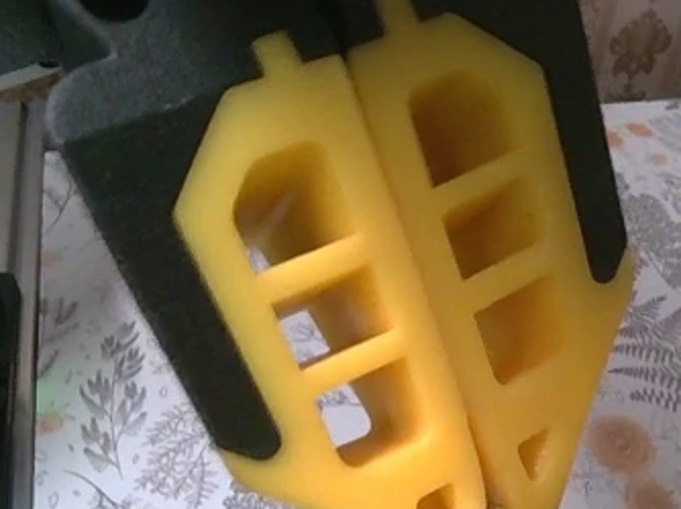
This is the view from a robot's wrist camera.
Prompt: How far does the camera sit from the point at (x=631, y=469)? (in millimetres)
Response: Approximately 430 millimetres

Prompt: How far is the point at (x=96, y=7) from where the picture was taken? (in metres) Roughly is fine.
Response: Approximately 0.08 metres

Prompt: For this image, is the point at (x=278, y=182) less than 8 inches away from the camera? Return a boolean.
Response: True

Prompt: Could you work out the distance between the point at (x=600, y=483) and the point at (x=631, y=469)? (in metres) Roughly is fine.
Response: Approximately 0.02 metres

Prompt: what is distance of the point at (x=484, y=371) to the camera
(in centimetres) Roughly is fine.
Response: Approximately 9 centimetres

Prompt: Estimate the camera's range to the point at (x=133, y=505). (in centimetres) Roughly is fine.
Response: Approximately 42 centimetres

